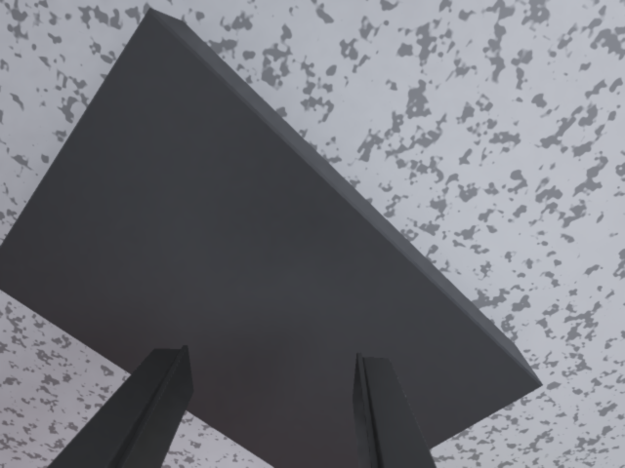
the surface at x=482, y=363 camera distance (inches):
4.9
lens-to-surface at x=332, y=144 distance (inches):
4.7
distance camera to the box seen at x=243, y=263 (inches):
4.5
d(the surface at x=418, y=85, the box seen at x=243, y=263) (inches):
3.1
